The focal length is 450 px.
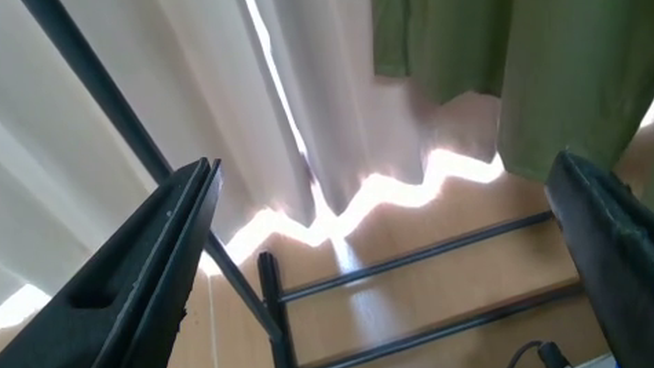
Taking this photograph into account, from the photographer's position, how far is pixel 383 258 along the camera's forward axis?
938 mm

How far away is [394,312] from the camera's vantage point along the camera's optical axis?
86.3 centimetres

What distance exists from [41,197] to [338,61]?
588 mm

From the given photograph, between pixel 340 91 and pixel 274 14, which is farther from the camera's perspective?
pixel 340 91

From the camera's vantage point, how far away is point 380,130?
88.7 cm

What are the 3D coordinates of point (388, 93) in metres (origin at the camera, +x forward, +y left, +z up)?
(0.809, -0.112, 0.165)

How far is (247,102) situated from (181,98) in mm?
108

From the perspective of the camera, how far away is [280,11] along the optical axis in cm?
63.7

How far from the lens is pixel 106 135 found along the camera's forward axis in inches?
29.60

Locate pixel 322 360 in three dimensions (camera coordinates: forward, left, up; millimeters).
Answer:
(833, 8, -331)

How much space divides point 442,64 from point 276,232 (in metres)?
0.602

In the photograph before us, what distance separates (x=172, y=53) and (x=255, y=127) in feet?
0.590

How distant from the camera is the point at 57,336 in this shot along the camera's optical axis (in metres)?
0.104

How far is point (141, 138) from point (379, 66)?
375mm

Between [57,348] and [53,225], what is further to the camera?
[53,225]

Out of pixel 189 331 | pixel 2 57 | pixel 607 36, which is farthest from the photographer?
pixel 189 331

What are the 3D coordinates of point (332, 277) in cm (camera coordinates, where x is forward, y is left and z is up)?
(92.7, -1.1, -19.5)

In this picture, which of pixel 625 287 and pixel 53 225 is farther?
pixel 53 225

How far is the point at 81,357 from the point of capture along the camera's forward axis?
4.00 inches

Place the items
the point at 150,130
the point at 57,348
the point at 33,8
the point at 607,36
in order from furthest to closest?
the point at 150,130
the point at 607,36
the point at 33,8
the point at 57,348

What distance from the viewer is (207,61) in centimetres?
70.5

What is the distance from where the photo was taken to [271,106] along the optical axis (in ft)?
2.463

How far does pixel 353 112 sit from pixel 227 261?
383 mm
